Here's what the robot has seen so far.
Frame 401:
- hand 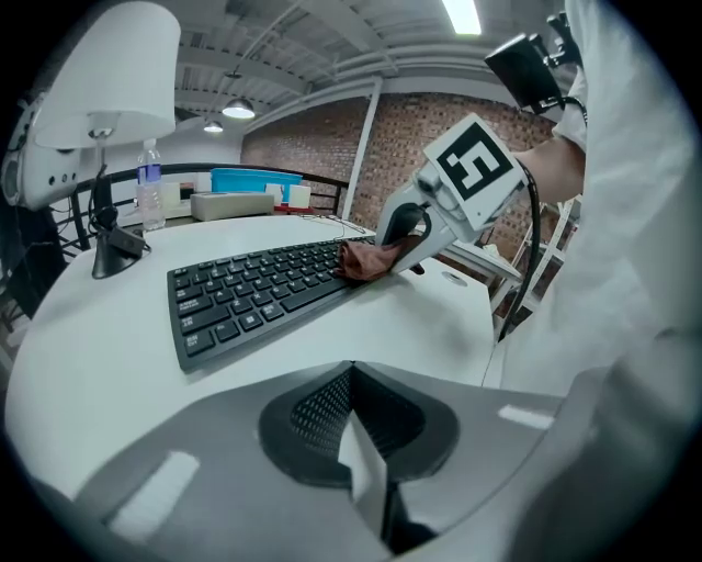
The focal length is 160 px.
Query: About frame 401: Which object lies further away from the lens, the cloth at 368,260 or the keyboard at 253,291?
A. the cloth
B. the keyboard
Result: A
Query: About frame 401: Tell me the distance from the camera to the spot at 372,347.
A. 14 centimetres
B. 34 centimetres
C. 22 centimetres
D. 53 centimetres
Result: A
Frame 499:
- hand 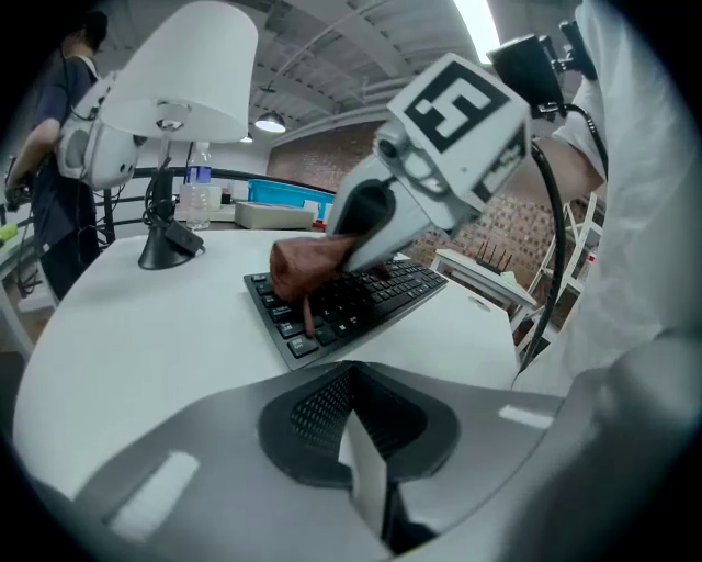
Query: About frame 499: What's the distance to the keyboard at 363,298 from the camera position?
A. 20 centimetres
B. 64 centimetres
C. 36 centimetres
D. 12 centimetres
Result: A
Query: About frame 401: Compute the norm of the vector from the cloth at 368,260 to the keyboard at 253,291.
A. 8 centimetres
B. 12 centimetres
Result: B
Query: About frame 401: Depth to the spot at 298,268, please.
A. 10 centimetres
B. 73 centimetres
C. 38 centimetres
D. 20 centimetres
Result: D
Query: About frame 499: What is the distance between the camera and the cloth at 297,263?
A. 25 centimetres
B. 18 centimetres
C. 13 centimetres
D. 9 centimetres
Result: C
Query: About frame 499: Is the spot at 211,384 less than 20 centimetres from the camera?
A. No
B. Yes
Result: B
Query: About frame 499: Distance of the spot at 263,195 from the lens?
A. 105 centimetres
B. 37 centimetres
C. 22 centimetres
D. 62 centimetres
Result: D
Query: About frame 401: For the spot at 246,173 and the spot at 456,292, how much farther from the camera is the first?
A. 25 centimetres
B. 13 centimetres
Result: A
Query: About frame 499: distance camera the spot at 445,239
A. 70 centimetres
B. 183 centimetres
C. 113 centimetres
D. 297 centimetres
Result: B
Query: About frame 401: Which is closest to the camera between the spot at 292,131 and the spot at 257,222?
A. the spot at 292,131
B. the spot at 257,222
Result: B
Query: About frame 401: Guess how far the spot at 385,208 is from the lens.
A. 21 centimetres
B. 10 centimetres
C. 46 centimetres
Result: A
